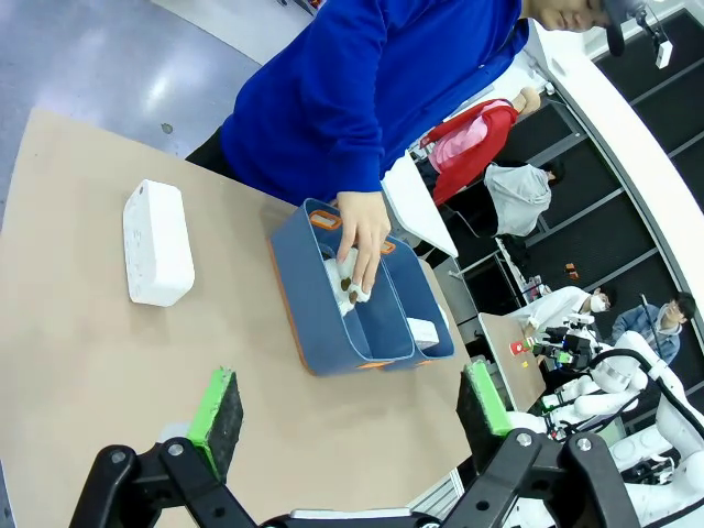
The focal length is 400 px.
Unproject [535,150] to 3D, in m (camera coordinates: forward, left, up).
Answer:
(4.430, -2.182, 1.672)

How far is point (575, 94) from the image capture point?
4023 mm

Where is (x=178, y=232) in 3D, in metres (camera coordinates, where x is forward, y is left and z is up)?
(0.410, 0.202, 0.058)

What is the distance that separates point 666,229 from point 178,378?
14.890ft

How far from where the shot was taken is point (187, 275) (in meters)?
0.40

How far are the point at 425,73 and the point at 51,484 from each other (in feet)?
2.58

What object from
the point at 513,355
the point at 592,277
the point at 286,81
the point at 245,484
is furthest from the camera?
the point at 592,277

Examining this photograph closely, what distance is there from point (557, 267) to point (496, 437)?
15.023ft

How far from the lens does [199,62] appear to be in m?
2.59

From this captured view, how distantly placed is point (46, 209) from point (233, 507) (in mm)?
438

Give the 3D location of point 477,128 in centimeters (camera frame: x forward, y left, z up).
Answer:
(247.1, -80.0, 105.9)

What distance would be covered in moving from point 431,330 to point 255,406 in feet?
1.52

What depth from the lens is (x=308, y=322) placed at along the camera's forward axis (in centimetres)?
58.1

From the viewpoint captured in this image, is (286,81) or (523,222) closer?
(286,81)

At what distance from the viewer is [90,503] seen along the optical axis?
0.07 meters

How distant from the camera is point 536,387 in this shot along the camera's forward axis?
95.99 inches

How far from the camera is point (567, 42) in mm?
3816

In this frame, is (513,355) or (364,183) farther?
(513,355)

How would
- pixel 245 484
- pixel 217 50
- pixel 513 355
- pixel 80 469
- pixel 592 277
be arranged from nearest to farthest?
pixel 80 469 → pixel 245 484 → pixel 513 355 → pixel 217 50 → pixel 592 277

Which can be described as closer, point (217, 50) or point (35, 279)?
point (35, 279)

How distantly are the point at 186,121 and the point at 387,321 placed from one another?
212.7cm

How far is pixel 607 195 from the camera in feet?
12.52

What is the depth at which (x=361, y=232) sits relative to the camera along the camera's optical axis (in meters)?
0.60
